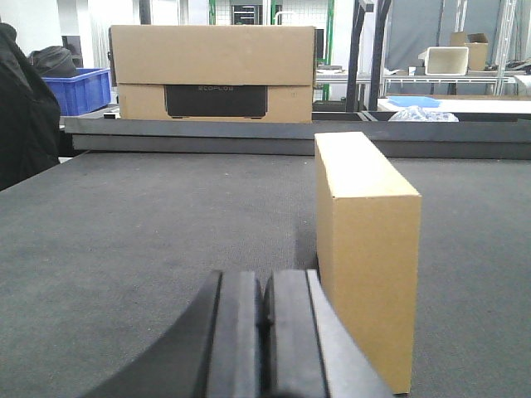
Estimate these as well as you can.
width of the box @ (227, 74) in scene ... 8.3 in
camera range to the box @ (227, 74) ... 37.1 in
